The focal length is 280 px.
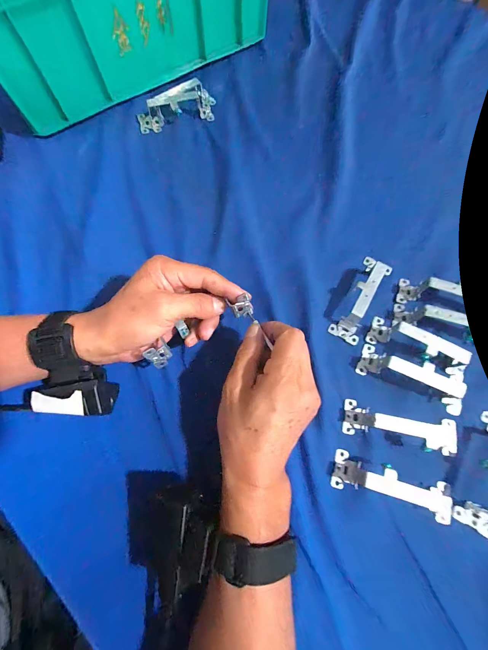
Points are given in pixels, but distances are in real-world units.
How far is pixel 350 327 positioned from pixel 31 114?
19.40 inches

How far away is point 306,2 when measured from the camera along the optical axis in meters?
0.486

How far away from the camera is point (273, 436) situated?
0.669 feet

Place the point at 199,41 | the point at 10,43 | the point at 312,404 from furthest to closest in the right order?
the point at 199,41 → the point at 10,43 → the point at 312,404

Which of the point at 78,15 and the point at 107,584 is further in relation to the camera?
the point at 78,15

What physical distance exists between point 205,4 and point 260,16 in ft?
0.302

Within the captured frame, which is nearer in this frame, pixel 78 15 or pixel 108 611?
pixel 108 611

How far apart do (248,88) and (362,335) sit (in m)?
0.468

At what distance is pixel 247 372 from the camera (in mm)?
227

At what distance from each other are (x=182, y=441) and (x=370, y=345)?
21.8 centimetres

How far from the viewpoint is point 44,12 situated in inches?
11.64

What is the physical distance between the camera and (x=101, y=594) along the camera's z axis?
0.237 meters

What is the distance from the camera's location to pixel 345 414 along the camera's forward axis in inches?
10.80

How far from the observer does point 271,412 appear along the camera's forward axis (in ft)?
0.654

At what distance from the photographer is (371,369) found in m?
0.287

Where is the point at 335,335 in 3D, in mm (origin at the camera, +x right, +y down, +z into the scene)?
(100, 11, 300)

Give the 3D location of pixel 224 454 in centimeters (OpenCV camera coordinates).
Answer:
(-1.5, 10.2, 21.7)

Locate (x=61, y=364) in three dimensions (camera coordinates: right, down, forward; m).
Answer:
(-0.158, 0.035, 0.239)

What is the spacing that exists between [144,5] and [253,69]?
18.6cm

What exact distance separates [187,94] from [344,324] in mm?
383

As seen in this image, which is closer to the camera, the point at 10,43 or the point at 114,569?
the point at 114,569

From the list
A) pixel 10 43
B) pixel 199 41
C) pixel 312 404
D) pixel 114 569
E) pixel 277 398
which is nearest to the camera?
pixel 277 398

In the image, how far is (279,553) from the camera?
0.201 m
